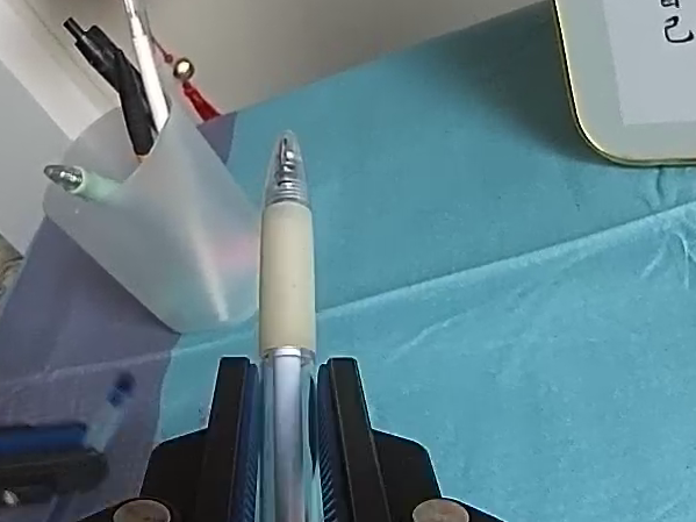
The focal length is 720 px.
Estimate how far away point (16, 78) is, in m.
0.695
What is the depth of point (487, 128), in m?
0.335
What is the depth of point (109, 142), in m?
0.338
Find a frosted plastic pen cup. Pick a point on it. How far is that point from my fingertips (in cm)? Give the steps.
Where the fingertips would meet: at (292, 391), depth ≈ 12.9 cm
Frosted plastic pen cup: at (178, 231), depth ≈ 30.5 cm
Ahead = object depth − fingertip depth = 30.5 − 12.9 = 17.6 cm
Right of the fingertips ≈ -4.7 cm
Down from the fingertips ≈ -2.0 cm
Total distance = √(ahead² + right² + down²) = √(17.6² + (-4.7)² + (-2.0)²) = 18.3 cm
